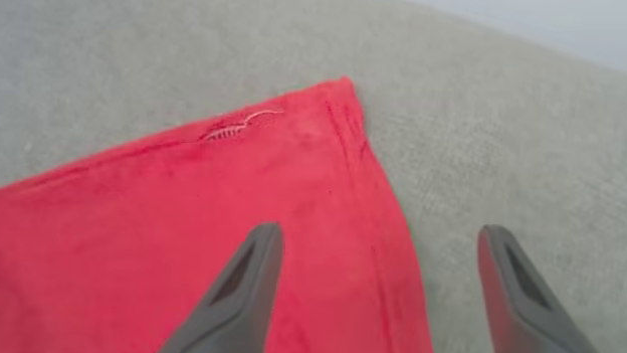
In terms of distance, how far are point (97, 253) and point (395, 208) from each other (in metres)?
0.14

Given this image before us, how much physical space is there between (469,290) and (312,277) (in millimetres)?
68

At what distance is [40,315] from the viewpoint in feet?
0.75

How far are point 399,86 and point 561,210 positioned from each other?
0.11m

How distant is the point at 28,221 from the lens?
0.25 m

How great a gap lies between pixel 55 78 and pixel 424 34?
21.9 cm

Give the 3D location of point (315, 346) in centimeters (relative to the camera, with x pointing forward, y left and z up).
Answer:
(20.7, -0.1, -6.9)

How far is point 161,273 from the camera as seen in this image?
230 millimetres

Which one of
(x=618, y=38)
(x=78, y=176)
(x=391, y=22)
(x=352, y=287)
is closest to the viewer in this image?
(x=352, y=287)

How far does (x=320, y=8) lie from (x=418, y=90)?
94 millimetres

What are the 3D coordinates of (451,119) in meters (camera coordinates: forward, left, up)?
(0.261, -0.075, 0.031)

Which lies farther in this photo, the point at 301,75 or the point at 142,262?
the point at 301,75

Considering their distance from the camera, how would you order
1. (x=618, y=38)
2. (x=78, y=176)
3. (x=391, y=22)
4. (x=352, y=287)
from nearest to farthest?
(x=352, y=287), (x=78, y=176), (x=391, y=22), (x=618, y=38)

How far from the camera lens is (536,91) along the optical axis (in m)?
0.27

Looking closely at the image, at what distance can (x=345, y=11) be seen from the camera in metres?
0.32

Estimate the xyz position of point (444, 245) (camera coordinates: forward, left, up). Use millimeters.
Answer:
(222, -59, -32)

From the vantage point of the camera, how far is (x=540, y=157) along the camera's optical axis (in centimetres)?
24.5

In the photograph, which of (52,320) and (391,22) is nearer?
(52,320)

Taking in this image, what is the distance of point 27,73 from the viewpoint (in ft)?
0.99

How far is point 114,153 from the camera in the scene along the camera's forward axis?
262 millimetres

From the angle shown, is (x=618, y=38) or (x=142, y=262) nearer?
(x=142, y=262)

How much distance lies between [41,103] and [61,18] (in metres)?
0.07

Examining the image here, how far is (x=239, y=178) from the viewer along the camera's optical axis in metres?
0.25
